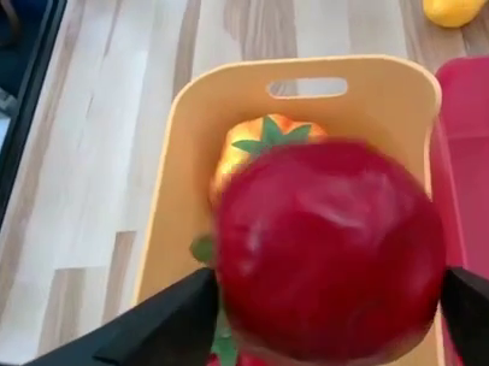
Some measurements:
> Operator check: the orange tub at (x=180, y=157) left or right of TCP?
left
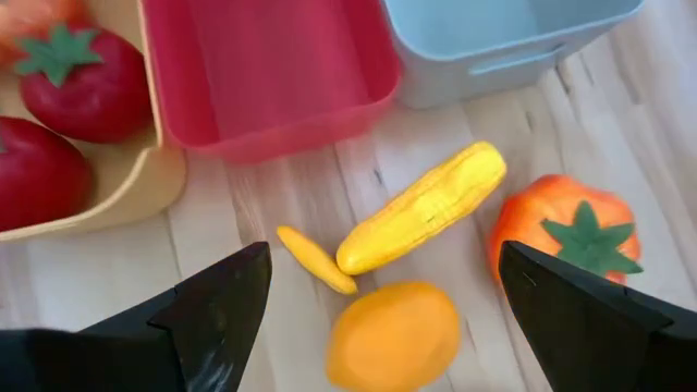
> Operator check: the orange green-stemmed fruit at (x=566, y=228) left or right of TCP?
right
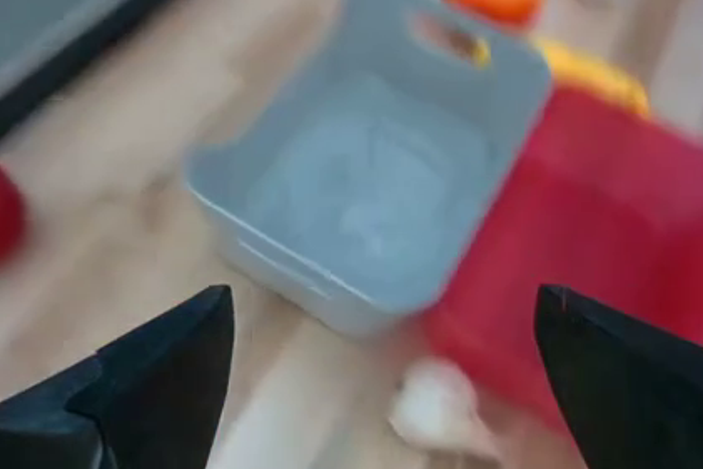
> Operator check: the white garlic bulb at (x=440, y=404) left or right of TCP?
right
